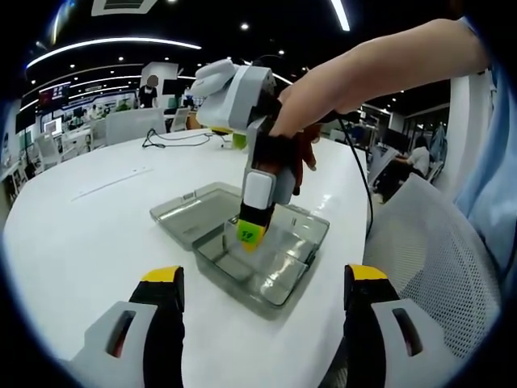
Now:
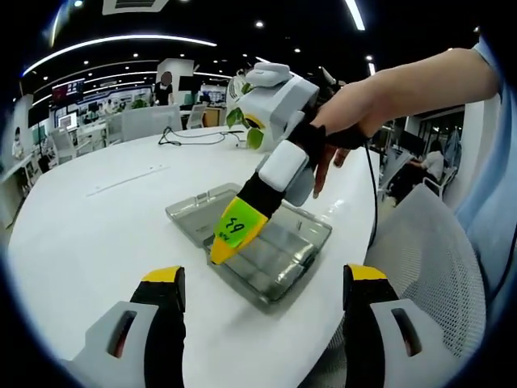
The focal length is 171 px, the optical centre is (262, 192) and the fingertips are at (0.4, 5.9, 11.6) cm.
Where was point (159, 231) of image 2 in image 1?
[145, 234]
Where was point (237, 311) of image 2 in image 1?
[235, 318]
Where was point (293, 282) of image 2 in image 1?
[295, 283]
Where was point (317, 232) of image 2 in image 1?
[308, 227]
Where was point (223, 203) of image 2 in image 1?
[211, 202]
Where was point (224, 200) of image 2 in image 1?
[212, 199]
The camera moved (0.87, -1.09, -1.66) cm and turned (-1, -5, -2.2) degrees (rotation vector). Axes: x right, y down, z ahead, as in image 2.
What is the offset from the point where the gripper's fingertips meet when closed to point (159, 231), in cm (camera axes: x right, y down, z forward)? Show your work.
In image 1: (145, 234)
Lens distortion: too large to triangulate
Estimated depth ≈ 25.4 cm
Right of the camera ≈ -18.1 cm
Down from the camera ≈ 6.8 cm
Offset = (right, down, depth) - fingertips = (-18.1, 6.8, 25.4) - (0.4, 5.9, 11.6) = (-18.5, 0.9, 13.8) cm
If I closed now, would that point be between the fingertips? no
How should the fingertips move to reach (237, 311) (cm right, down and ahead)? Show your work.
In image 1: (235, 318)
Lens distortion: too large to triangulate
Estimated depth ≈ 16.4 cm
Right of the camera ≈ -3.0 cm
Down from the camera ≈ 14.0 cm
Offset = (right, down, depth) - fingertips = (-3.0, 14.0, 16.4) - (0.4, 5.9, 11.6) = (-3.4, 8.1, 4.8) cm
If I closed now, would that point be between the fingertips? no
